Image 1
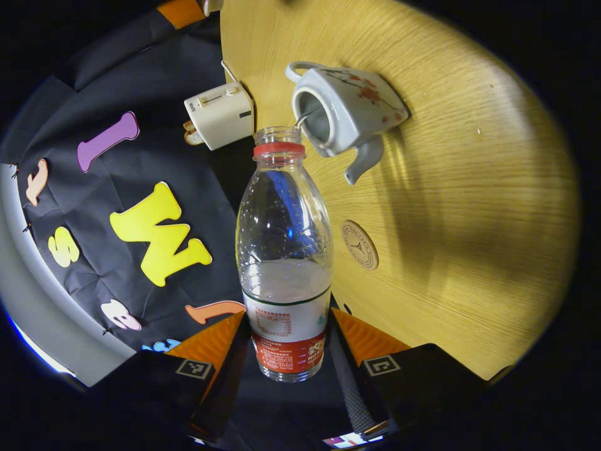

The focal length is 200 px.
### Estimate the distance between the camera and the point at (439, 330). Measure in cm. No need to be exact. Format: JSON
{"result_cm": 22}

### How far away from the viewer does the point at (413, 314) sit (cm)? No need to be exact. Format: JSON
{"result_cm": 29}

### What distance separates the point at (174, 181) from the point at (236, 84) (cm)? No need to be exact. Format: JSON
{"result_cm": 38}

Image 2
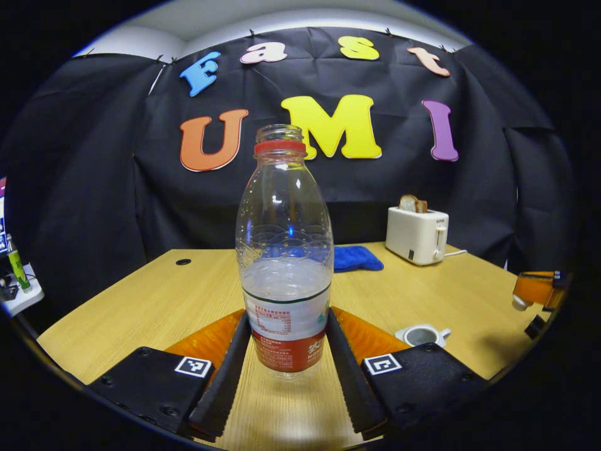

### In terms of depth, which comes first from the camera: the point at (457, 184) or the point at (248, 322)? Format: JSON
{"result": "point at (248, 322)"}

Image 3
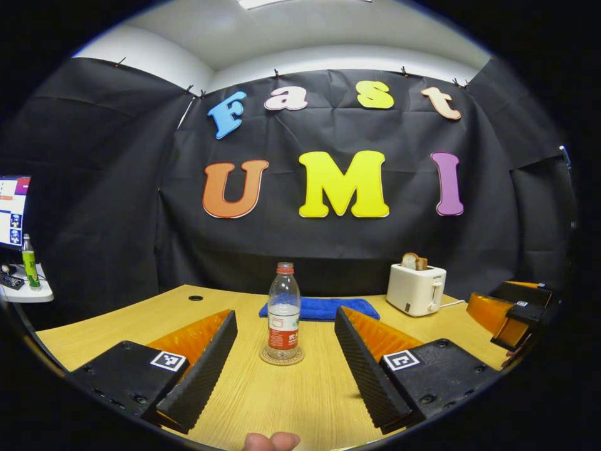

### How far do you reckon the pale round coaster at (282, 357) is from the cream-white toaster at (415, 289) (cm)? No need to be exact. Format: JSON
{"result_cm": 40}

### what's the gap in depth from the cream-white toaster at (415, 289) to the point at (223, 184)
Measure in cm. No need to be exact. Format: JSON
{"result_cm": 33}

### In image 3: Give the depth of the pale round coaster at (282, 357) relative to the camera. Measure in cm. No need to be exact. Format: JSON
{"result_cm": 29}

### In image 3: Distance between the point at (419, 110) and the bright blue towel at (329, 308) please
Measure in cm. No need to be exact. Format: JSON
{"result_cm": 105}

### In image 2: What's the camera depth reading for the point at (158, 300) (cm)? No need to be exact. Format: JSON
{"result_cm": 33}

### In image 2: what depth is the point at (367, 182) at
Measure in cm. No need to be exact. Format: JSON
{"result_cm": 63}

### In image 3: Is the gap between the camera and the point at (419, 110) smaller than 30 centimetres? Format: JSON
{"result": false}

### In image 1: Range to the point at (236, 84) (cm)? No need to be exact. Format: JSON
{"result_cm": 36}

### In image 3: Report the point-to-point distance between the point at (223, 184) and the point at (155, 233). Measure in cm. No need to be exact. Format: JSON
{"result_cm": 42}

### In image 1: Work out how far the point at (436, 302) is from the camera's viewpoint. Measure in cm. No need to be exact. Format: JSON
{"result_cm": 22}

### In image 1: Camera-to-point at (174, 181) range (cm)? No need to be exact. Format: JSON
{"result_cm": 53}

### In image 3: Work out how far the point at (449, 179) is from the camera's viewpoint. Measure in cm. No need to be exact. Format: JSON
{"result_cm": 64}

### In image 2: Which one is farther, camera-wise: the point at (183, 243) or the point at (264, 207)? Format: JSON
{"result": "point at (183, 243)"}

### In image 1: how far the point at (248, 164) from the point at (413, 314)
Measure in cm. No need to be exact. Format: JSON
{"result_cm": 62}

